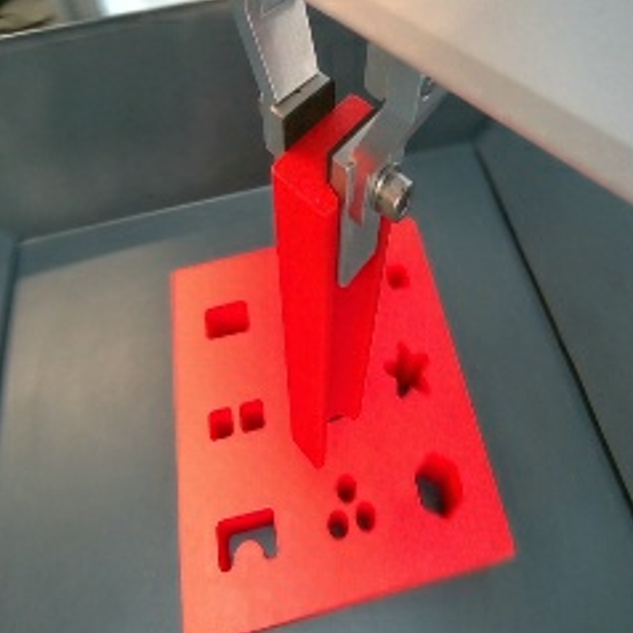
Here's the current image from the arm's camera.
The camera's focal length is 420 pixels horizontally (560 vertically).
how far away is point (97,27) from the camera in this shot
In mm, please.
Around 355mm
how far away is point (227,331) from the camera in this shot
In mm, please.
Around 381mm
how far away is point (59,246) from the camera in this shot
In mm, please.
Around 442mm
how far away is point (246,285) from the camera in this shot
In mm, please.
Around 365mm
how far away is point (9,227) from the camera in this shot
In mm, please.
Around 431mm
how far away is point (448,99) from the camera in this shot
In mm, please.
Around 462mm
